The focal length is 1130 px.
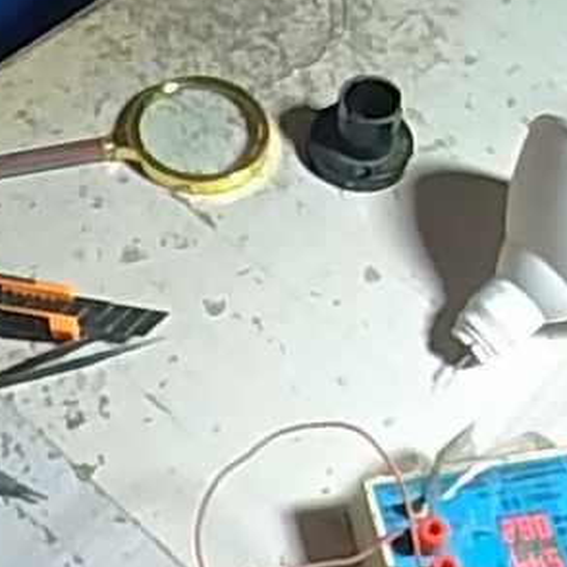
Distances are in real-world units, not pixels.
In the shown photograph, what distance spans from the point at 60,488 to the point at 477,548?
18.6cm

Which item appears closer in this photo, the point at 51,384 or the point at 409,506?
the point at 409,506

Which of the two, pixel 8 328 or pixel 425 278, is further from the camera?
pixel 425 278

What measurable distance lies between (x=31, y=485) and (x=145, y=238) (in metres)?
0.151

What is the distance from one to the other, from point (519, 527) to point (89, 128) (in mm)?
322

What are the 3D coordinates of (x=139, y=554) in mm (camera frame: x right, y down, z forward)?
(-64, 120, 500)

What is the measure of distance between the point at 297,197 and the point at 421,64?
135 mm

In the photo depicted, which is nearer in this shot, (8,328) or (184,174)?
(8,328)

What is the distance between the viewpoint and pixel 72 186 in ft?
2.000

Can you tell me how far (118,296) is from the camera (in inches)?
22.36

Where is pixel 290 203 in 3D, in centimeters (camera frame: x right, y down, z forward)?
(0.4, -4.4, 62.1)

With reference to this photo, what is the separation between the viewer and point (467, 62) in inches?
27.41

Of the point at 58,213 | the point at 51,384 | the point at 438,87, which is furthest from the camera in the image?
the point at 438,87

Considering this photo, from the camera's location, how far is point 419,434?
550mm

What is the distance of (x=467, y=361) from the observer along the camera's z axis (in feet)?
1.861

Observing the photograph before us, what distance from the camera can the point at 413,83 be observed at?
0.684 meters

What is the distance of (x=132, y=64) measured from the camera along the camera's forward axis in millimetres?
668

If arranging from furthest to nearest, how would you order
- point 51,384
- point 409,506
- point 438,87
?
point 438,87
point 51,384
point 409,506

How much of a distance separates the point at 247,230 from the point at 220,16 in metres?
0.163

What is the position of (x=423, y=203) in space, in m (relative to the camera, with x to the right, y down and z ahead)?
(0.077, -0.045, 0.636)

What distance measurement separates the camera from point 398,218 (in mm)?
625

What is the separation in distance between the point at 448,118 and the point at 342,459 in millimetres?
234

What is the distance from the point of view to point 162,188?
618 mm
